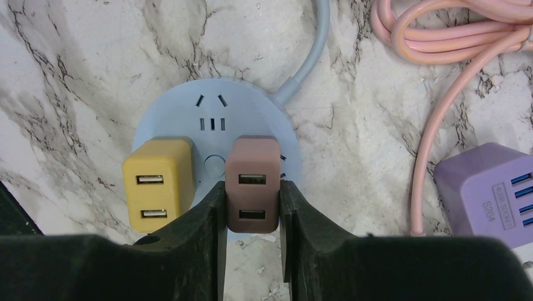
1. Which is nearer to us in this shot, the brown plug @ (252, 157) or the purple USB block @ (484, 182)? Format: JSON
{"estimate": "brown plug"}
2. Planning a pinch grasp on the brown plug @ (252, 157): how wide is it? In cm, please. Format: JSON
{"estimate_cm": 2.6}
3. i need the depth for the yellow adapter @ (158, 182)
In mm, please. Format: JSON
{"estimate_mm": 133}
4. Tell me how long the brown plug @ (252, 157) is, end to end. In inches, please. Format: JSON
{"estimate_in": 2.1}
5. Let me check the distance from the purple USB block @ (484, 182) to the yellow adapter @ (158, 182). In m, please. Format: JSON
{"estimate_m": 0.190}
